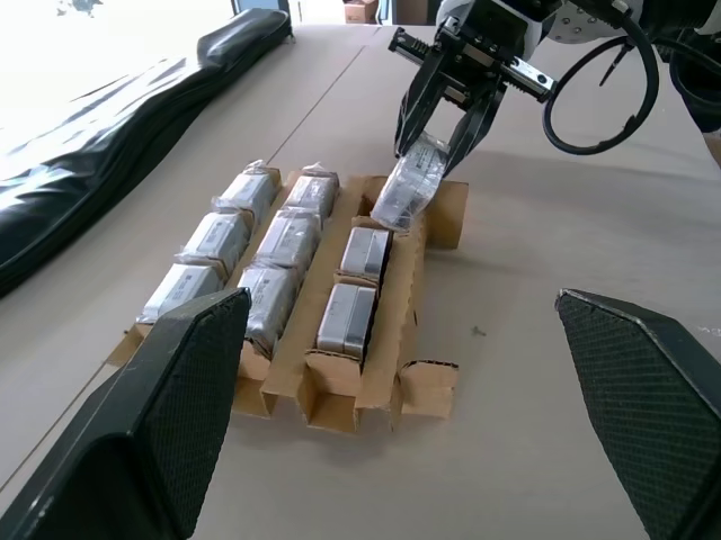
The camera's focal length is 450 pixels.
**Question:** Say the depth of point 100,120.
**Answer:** 40.0 centimeters

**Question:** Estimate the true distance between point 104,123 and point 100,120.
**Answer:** 1.0 centimeters

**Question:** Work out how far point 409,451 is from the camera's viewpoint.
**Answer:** 20.7 centimeters

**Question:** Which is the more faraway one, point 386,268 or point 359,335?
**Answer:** point 386,268

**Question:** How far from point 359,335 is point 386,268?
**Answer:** 5.6 centimeters

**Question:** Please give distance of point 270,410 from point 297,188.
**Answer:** 14.2 centimeters

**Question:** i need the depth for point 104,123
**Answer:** 39.4 centimeters

